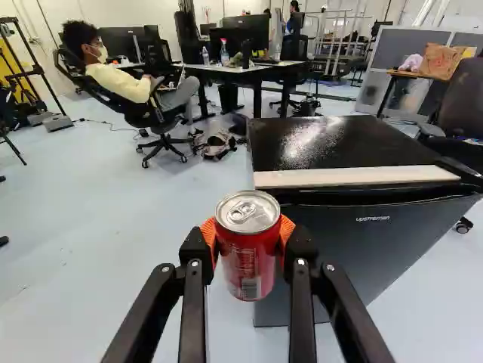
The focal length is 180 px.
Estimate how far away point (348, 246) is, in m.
0.422
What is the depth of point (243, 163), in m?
1.932
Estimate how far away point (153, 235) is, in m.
1.224
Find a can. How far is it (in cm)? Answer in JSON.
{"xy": [247, 215], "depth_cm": 14.5}
